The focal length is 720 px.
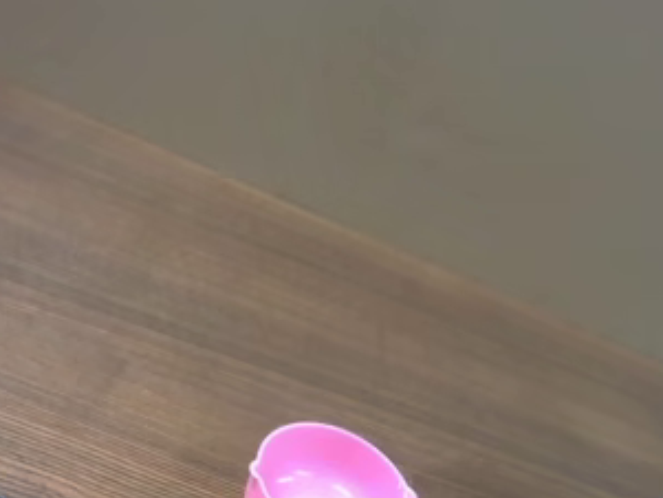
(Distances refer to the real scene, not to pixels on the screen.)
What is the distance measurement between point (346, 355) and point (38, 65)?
361 mm

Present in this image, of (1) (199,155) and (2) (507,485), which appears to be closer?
(2) (507,485)

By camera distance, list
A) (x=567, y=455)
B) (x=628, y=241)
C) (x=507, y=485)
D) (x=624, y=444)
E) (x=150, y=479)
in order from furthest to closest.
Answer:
(x=628, y=241)
(x=624, y=444)
(x=567, y=455)
(x=507, y=485)
(x=150, y=479)

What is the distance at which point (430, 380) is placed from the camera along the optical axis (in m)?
0.47

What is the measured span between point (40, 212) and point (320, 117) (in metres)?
0.24

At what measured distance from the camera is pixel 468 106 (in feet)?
1.89

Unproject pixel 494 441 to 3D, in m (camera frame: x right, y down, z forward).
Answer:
(0.102, 0.120, 0.436)

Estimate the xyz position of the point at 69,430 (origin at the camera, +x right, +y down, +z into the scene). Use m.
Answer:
(-0.115, 0.080, 0.314)

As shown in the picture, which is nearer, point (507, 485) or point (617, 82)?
point (507, 485)

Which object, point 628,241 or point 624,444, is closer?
point 624,444

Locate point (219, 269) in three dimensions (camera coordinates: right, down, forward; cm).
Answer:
(-7.4, 1.5, 48.1)

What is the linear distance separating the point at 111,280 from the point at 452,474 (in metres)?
0.23

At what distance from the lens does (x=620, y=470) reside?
0.46 meters

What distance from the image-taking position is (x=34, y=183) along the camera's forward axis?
0.48 metres

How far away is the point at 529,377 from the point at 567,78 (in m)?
0.23

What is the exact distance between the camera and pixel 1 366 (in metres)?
0.33

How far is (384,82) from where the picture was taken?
1.889 ft

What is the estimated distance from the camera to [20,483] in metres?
0.28

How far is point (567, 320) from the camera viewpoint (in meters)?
0.65

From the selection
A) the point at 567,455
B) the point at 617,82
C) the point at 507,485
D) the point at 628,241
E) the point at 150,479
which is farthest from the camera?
the point at 628,241

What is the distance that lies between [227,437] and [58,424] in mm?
79

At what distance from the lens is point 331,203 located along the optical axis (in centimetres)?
62.5

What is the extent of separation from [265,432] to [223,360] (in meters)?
0.06
